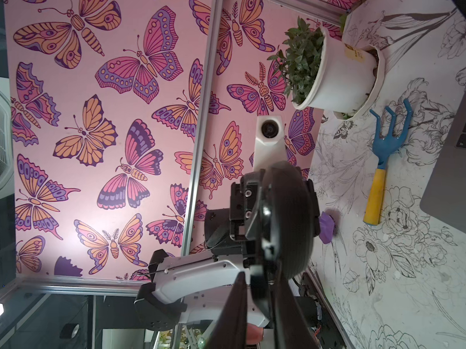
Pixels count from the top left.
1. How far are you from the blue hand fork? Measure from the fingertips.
38.3 centimeters
